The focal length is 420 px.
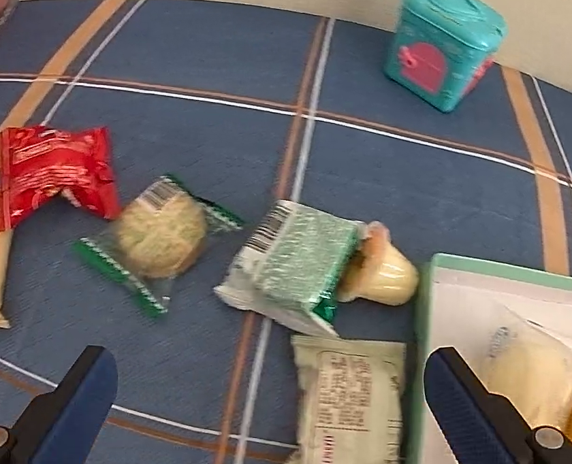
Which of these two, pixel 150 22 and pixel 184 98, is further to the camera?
pixel 150 22

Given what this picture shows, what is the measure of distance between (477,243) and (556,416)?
5.13 inches

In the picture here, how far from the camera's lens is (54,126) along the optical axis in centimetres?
27.9

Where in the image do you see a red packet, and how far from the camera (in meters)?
(52, 173), 0.214 meters

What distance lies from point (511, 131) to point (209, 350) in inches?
12.13

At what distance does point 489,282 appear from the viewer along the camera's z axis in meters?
0.240

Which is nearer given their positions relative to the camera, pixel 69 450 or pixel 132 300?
pixel 69 450

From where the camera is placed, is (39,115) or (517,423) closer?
(517,423)

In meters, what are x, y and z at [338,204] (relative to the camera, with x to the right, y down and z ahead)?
(0.033, -0.018, 0.267)

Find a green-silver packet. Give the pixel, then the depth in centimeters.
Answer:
(294,261), 21.3 centimeters

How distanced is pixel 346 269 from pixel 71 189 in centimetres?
17.1

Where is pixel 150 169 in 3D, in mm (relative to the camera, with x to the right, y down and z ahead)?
(-90, -42, 267)

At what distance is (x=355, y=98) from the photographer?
32.3cm

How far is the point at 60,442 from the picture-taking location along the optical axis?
0.068m

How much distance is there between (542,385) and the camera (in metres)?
0.175

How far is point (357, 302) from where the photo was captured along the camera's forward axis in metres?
0.237

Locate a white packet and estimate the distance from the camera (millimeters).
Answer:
[348, 418], 189 millimeters

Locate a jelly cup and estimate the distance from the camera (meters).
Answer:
(379, 278), 0.219 meters

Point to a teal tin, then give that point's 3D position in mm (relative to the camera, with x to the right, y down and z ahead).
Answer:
(447, 43), at (124, -143, 279)

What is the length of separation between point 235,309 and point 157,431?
8.0 cm

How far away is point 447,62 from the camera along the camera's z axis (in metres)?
0.292

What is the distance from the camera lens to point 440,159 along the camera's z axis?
0.298 meters
